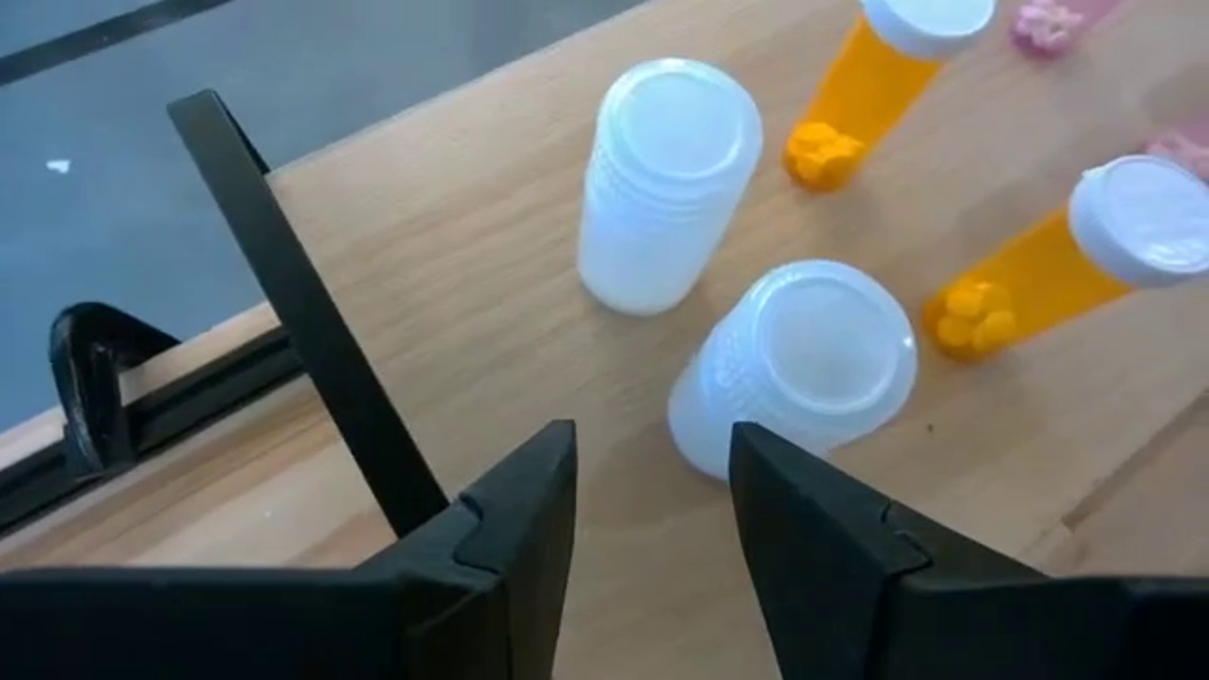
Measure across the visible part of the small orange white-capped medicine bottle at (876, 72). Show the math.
Physical size ≈ 2.3 cm
Edges: (845, 44), (911, 104)
Size in the image = √((911 - 845)² + (104 - 44)²) = 89 px
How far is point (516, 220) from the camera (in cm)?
17.4
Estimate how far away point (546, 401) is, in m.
0.16
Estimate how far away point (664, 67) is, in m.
0.11
